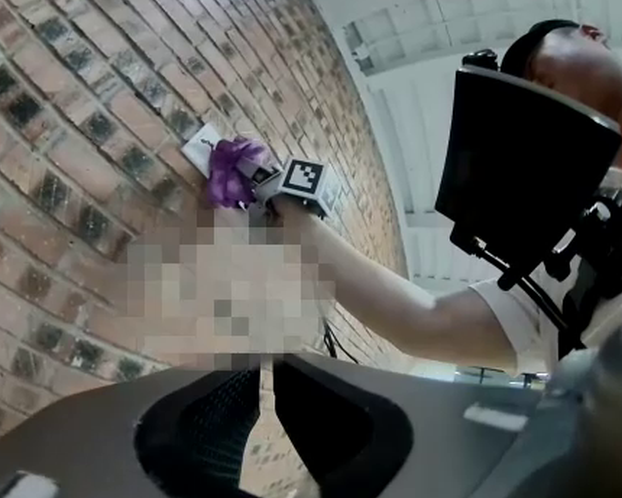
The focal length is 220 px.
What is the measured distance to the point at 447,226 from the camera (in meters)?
2.123

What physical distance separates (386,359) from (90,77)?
2492 mm

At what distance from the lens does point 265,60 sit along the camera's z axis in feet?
1.606

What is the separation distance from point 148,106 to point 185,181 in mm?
156

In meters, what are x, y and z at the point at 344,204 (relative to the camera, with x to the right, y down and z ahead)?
(0.147, -0.185, 0.930)

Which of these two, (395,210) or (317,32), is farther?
(395,210)

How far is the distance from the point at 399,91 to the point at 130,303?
185.8 centimetres

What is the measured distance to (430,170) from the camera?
179.1 cm

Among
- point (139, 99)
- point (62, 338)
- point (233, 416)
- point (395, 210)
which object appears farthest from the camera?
point (395, 210)

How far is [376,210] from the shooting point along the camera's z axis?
4.326ft

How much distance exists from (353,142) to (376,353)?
1.465 metres

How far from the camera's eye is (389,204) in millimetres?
1584

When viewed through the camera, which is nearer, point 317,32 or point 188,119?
point 188,119

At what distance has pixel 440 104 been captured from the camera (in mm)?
1318

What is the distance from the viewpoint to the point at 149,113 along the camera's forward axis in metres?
0.267

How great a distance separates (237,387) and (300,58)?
912mm

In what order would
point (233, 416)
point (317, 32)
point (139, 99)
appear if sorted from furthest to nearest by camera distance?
point (317, 32)
point (139, 99)
point (233, 416)

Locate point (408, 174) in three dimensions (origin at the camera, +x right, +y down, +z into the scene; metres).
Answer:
(0.902, -0.652, 1.916)

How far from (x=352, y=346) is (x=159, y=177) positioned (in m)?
1.157

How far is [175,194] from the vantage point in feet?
1.085

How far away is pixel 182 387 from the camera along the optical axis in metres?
0.063

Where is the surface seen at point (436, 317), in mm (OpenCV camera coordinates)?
(179, 97, 299)

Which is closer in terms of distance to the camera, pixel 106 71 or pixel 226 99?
pixel 106 71
